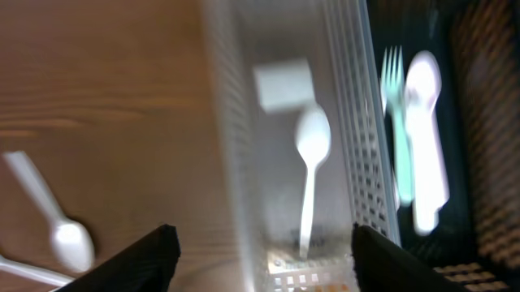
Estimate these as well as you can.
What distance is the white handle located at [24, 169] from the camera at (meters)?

Approximately 0.321 m.

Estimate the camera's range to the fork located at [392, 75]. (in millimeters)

The depth is 294 mm.

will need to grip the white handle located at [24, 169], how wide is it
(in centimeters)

Around 2.6 cm across.

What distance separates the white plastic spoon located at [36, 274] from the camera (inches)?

Looks like 12.6 in.

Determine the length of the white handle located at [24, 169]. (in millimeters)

Around 101 mm long.

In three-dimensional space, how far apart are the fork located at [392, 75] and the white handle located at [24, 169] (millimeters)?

My estimate is 452 mm.

